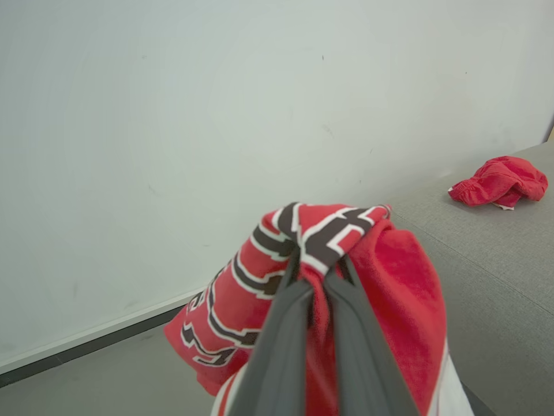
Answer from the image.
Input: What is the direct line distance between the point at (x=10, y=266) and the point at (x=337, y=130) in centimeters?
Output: I get 75.9 centimetres.
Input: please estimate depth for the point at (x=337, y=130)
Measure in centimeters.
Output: Somewhere near 74.6 centimetres.
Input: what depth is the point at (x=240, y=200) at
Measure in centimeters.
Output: Around 71.8 centimetres.
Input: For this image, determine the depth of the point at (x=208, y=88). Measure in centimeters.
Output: 57.6 centimetres, roughly.
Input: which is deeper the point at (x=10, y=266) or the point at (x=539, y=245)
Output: My answer is the point at (x=10, y=266).
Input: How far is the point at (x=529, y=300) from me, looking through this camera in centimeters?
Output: Roughly 36.6 centimetres.
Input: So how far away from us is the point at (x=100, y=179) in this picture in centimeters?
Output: It's about 56.9 centimetres away.
